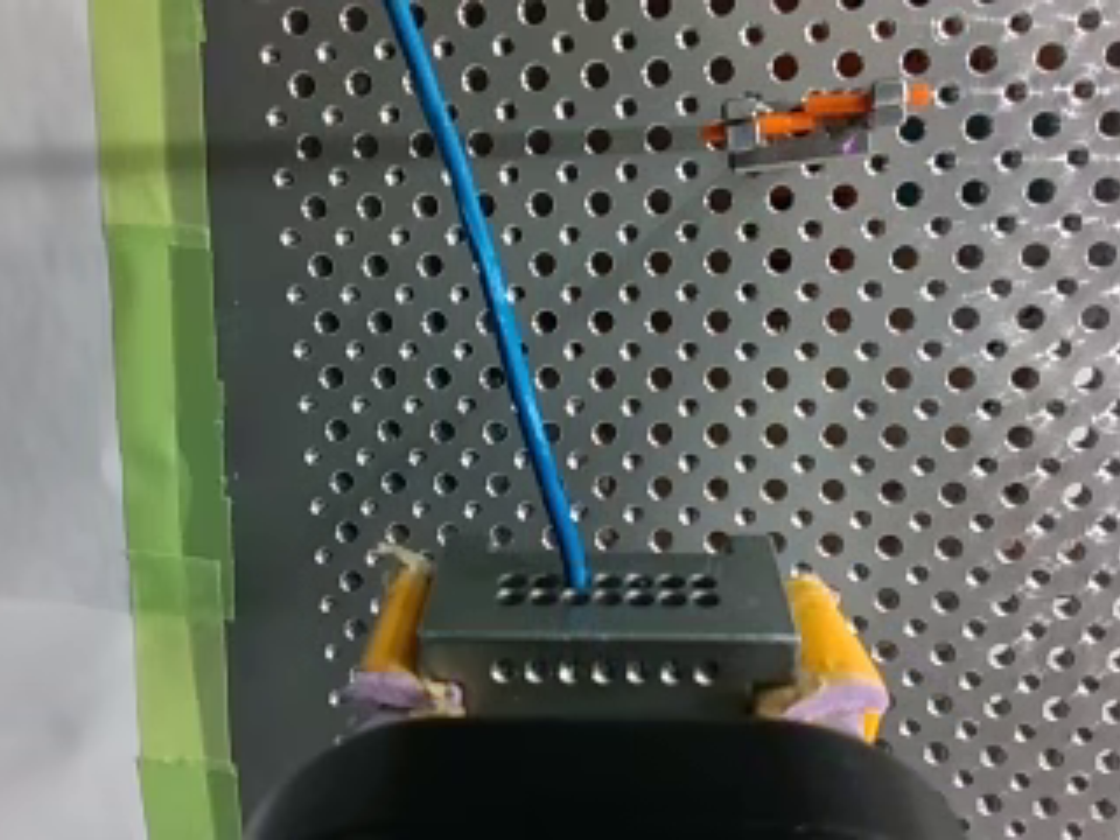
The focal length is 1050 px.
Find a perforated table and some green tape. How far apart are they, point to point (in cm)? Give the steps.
Perforated table: pixel (988, 526), depth ~ 36.6 cm
Green tape: pixel (166, 351), depth ~ 39.0 cm
Gap in the image plane ~ 30.1 cm
Depth gap = 39.0 - 36.6 = 2.4 cm
Total distance = sqrt(gap in the image plane**2 + depth gap**2) = sqrt(30.1**2 + 2.4**2) = 30.2 cm
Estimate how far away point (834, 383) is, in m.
0.362
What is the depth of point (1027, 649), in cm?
37.4
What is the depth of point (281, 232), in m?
0.372
